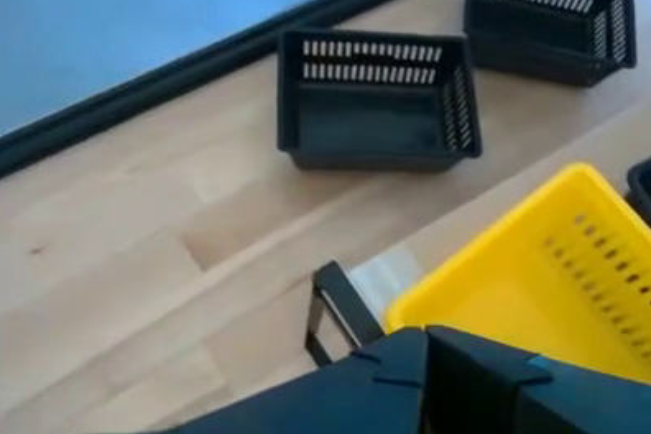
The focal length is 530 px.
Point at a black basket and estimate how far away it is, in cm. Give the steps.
Location: (377, 112)
Edge pixels: (378, 170), (382, 34)
Size in the image = √((382 − 378)² + (170 − 34)²) = 136 px
True size ≈ 11.4 cm
Depth = focal length × true size / size in the image = 530 × 11.4 / 136 = 44.4 cm
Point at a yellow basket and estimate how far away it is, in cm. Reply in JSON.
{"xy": [567, 285], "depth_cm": 26.5}
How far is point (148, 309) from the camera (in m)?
0.39
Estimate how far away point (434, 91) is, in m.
0.48
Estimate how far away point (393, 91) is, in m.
0.48
